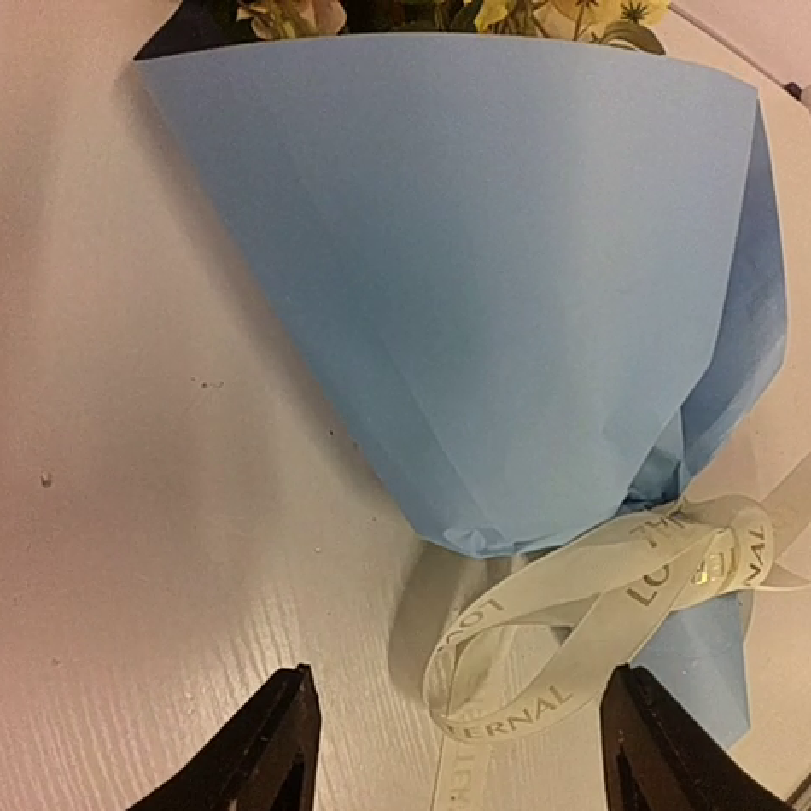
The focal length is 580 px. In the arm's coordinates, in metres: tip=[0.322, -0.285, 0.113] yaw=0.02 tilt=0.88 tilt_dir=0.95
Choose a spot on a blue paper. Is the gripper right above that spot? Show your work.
Blue paper: pixel (507, 239)
Where the gripper would land: (278, 611)
Offset right in the image ~ 0.013 m
Offset up in the image ~ 0.091 m
Image right, in the arm's axes = (cos(yaw), sin(yaw)) = (cos(0.02), sin(0.02)) = (1.000, 0.020)
Image up, in the arm's axes = (-sin(yaw), cos(yaw)) = (-0.020, 1.000)
Move = offset right * image right + offset up * image up = 0.013 * (1.000, 0.020) + 0.091 * (-0.020, 1.000) = (0.011, 0.091) m
Goal = tip + move = (0.322, -0.285) + (0.011, 0.091) = (0.333, -0.194) m
Length of the move = sqrt(0.011**2 + 0.091**2) = 0.092 m
Lined up (within 0.02 m)? 0.092 >= 0.02, so no
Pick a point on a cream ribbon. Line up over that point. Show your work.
Cream ribbon: pixel (641, 567)
Where the gripper would land: (278, 611)
Offset right in the image ~ 0.101 m
Offset up in the image ~ 0.015 m
Image right, in the arm's axes = (cos(yaw), sin(yaw)) = (cos(0.02), sin(0.02)) = (1.000, 0.020)
Image up, in the arm's axes = (-sin(yaw), cos(yaw)) = (-0.020, 1.000)
Move = offset right * image right + offset up * image up = 0.101 * (1.000, 0.020) + 0.015 * (-0.020, 1.000) = (0.101, 0.017) m
Goal = tip + move = (0.322, -0.285) + (0.101, 0.017) = (0.423, -0.268) m
Length of the move = sqrt(0.101**2 + 0.017**2) = 0.102 m
Lined up before moving (within 0.02 m)? 0.102 >= 0.02, so no
